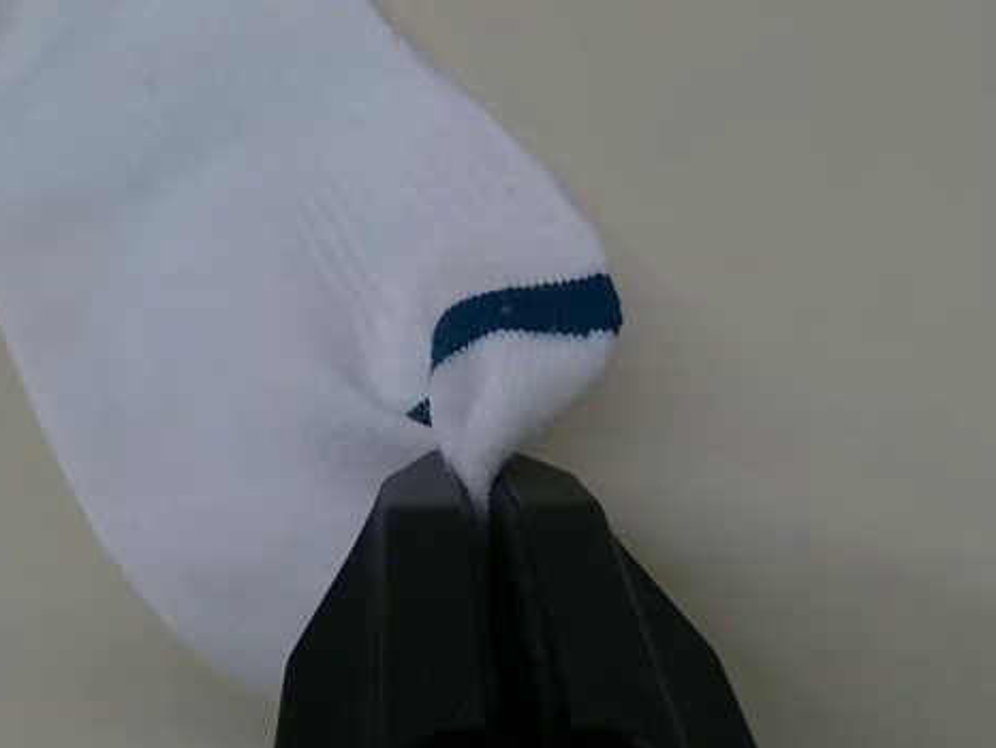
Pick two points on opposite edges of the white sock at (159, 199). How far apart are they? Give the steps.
Real size ≈ 7.7 cm
Edges: (4, 331), (376, 16)
Apparent size = √((376 − 4)² + (331 − 16)²) = 487 px
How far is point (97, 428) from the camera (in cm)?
11.2
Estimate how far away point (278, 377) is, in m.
0.106
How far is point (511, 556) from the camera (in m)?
0.072
